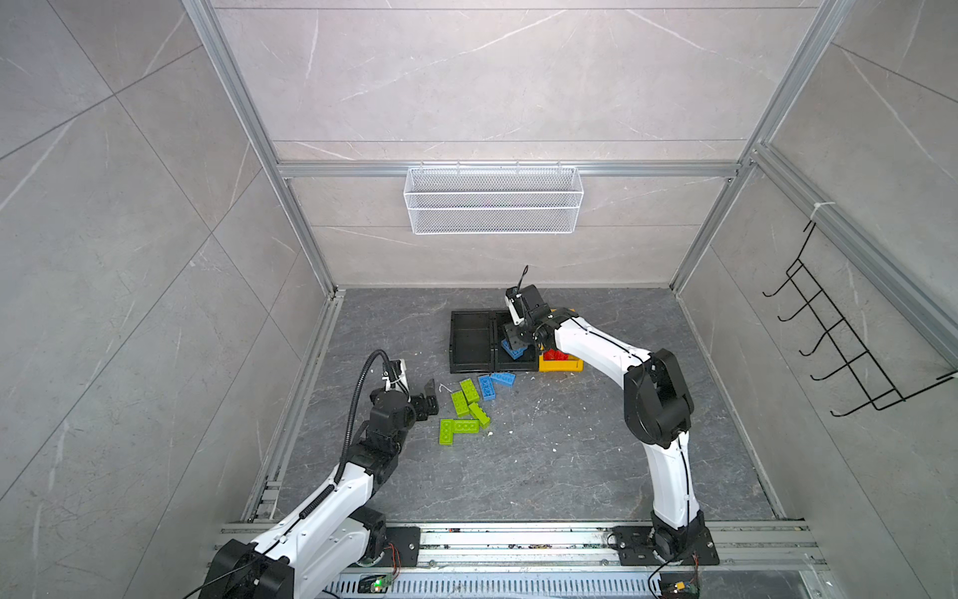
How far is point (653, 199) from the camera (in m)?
1.022
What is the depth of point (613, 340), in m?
0.632
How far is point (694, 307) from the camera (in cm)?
120.5
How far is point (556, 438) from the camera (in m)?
0.903
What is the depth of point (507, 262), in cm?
119.5
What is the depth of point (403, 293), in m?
1.220
